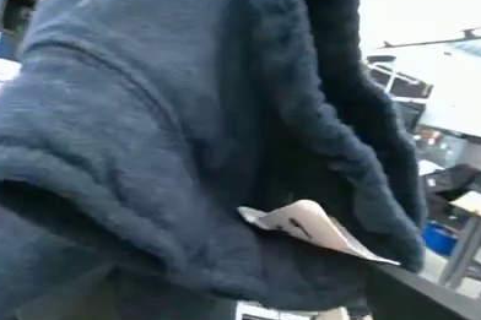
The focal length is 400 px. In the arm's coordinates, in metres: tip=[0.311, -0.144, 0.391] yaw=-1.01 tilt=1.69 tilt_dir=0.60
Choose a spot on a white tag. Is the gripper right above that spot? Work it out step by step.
White tag: at (303, 222)
Spot straight below the gripper: (239, 275)
Gap right in the image ~ 0.011 m
Gap up in the image ~ 0.001 m
Image right, in the arm's axes = (cos(yaw), sin(yaw)) = (cos(-1.01), sin(-1.01)) = (0.532, -0.847)
Image up, in the arm's axes = (-sin(yaw), cos(yaw)) = (0.847, 0.532)
Move = gap right * image right + gap up * image up = 0.011 * (0.532, -0.847) + 0.001 * (0.847, 0.532) = (0.007, -0.009) m
Goal = tip + move = (0.311, -0.144) + (0.007, -0.009) = (0.318, -0.153) m
Distance to move = sqrt(0.007**2 + (-0.009)**2) = 0.011 m
Lined up (within 0.02 m)? 0.011 < 0.02, so yes
